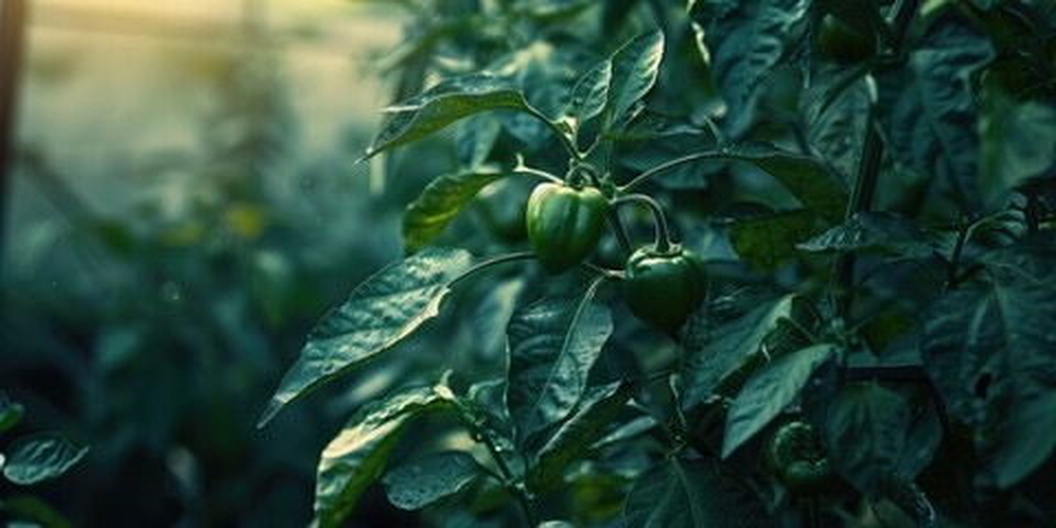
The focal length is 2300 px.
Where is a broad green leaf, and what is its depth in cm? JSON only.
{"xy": [370, 322], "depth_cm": 134.0}
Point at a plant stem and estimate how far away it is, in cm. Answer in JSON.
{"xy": [859, 207], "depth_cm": 137.6}
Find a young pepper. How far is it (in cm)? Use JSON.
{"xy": [564, 223], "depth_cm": 129.1}
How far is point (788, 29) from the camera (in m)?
1.33
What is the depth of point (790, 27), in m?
1.34
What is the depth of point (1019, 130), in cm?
132.7
